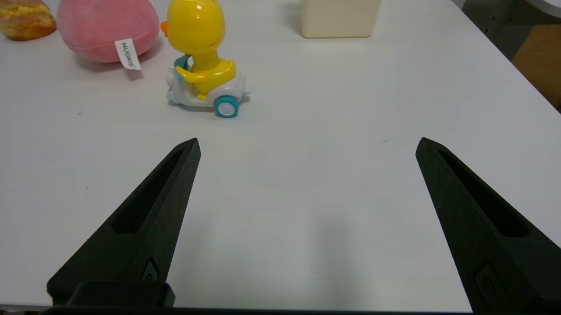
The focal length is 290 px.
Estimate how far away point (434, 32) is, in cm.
44.6
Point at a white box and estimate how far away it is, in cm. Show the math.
Position in the image: (339, 18)
Edge pixels: (300, 19), (376, 19)
Span in the image = 376 − 300 = 76 px
Real span ≈ 11.1 cm
Distance from the camera = focal length × real span / span in the image = 290 × 11.1 / 76 = 42.4 cm
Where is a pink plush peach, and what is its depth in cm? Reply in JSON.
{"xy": [107, 26], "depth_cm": 34.2}
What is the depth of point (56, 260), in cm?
20.8
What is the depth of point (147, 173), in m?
0.263
